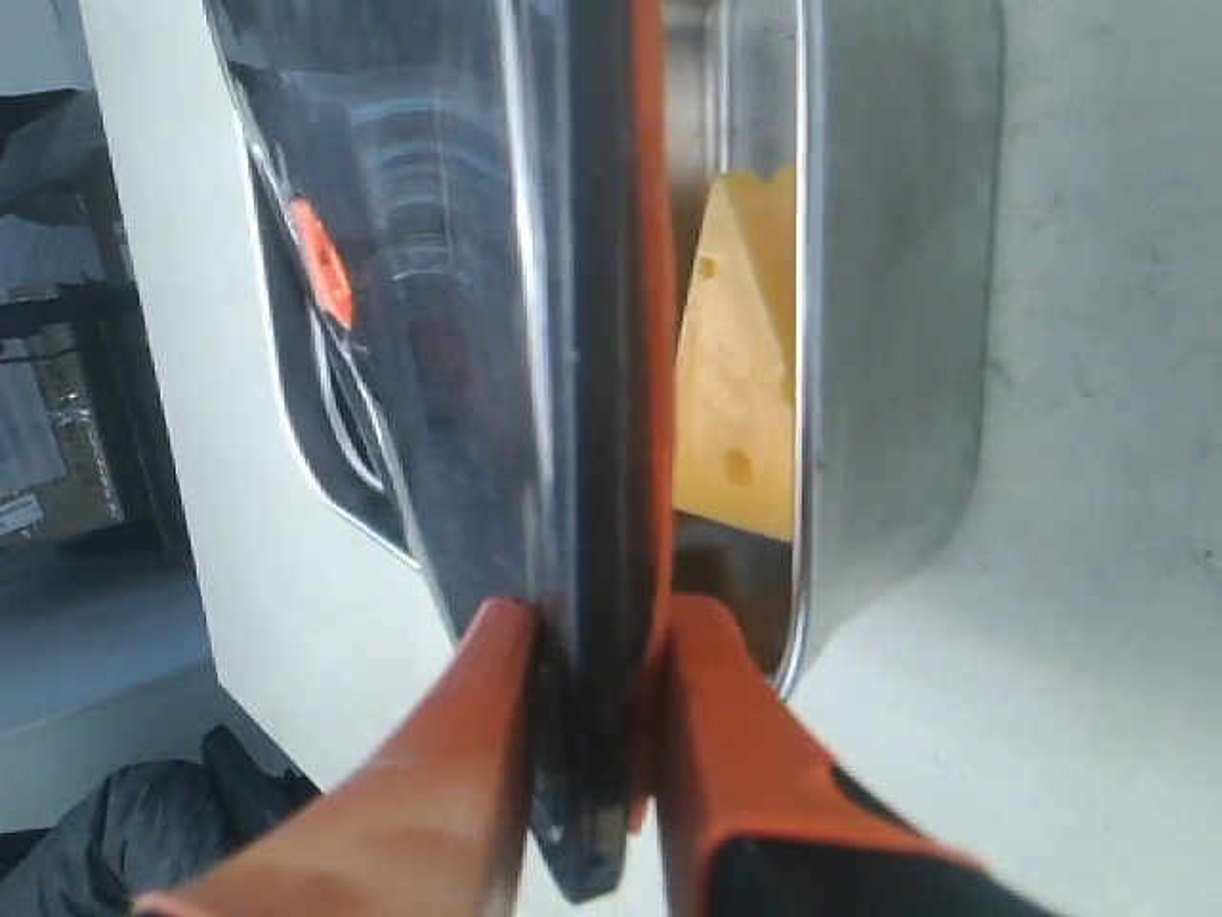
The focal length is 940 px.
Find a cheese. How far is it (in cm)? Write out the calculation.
Position in the image: (736, 377)
Edge pixels: (733, 525), (740, 172)
Apparent size = √((740 - 733)² + (525 - 172)²) = 353 px
Actual size ≈ 6.6 cm
Distance = focal length × actual size / apparent size = 940 × 6.6 / 353 = 17.6 cm
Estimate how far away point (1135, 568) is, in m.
0.152
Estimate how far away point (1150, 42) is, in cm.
13.4
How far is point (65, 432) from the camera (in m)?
1.713
